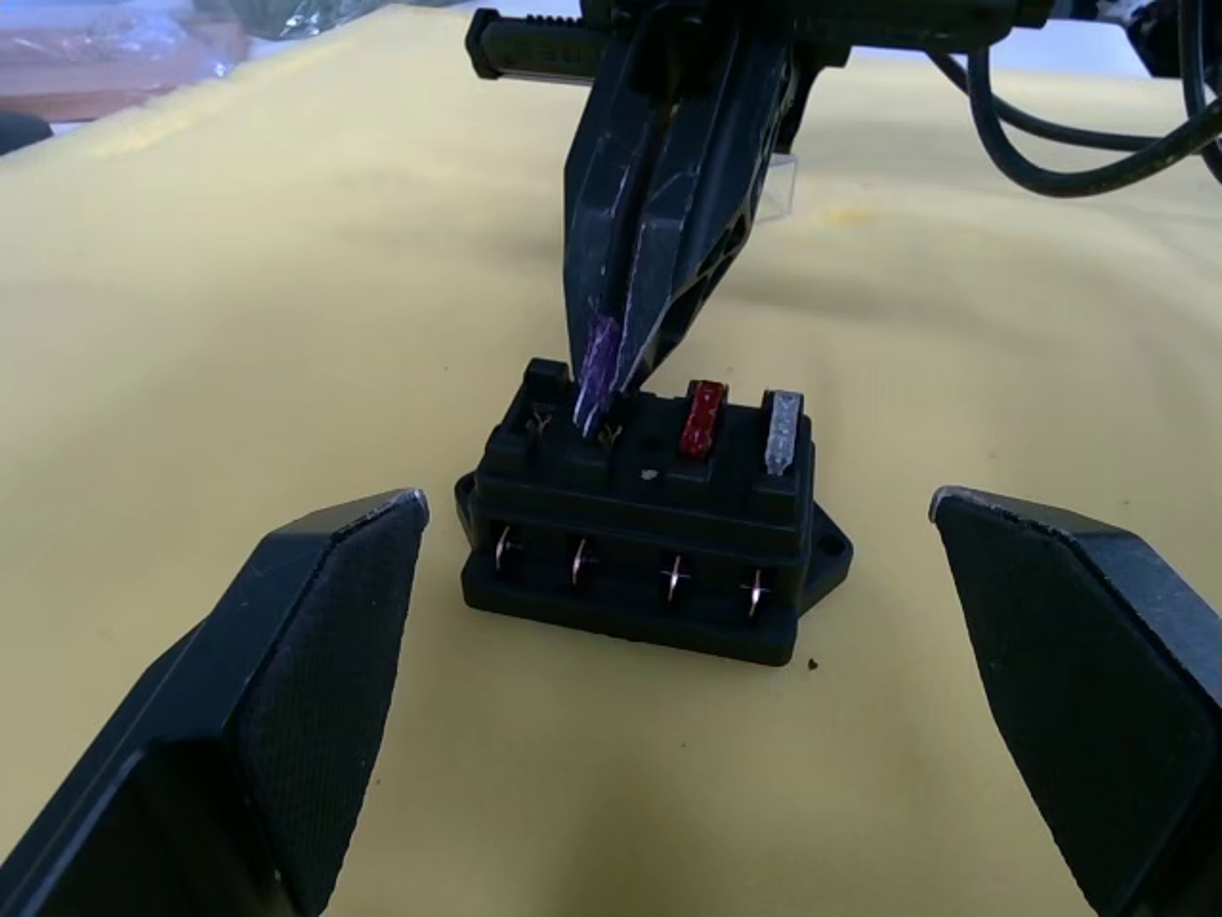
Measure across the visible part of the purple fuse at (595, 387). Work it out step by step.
Actual size ~ 2.1 cm
Edges: (589, 433), (606, 314)
Size in pixels = sqrt((606 - 589)**2 + (433 - 314)**2) = 120 px
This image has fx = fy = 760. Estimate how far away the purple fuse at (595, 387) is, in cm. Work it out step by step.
Depth = focal length * actual size / size in pixels = 760 * 2.1 / 120 = 13.3 cm
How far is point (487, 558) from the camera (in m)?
0.147
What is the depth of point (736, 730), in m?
0.132
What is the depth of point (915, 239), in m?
0.268
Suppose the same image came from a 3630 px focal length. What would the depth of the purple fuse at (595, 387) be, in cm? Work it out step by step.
Depth = focal length * actual size / size in pixels = 3630 * 2.1 / 120 = 63.5 cm
